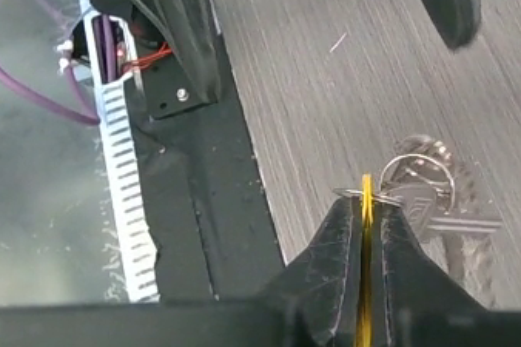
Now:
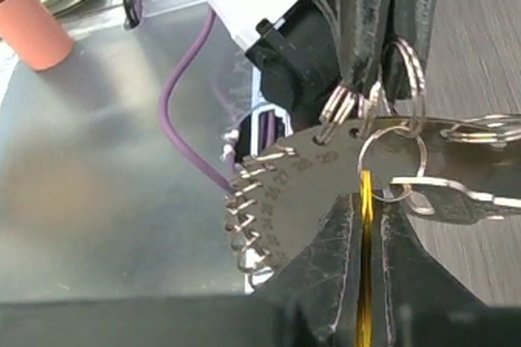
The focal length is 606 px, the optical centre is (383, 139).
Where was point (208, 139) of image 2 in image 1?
[39, 52]
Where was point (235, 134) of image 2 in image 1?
[68, 45]
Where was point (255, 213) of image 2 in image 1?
moved
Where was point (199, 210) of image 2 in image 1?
[46, 131]
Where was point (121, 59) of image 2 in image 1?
out of view
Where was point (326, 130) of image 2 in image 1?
moved
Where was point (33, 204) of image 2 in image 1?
out of view
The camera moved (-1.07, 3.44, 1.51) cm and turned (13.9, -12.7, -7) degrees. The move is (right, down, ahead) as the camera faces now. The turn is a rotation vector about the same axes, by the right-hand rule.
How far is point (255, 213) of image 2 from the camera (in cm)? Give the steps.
Same point in image 1: it moved, so can't triangulate
Depth by eye ≈ 17.1 cm
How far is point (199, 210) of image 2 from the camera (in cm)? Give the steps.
Same point in image 1: (46, 131)
Lens distortion: small
With the camera's turn undone = (46, 131) rotated by (-13.9, 12.7, 7) degrees = (195, 244)
Disparity in y = 244 - 210 = 34 px
Pixels from centre = 244 - 139 = 105 px
Depth = (focal length × move down - pixels from centre × move ahead) / disparity = (606 × 3.44 - 105 × 1.51) / 34 = (2084.64 - 158.55) / 34 = 1926.09 / 34 = 56.6 cm
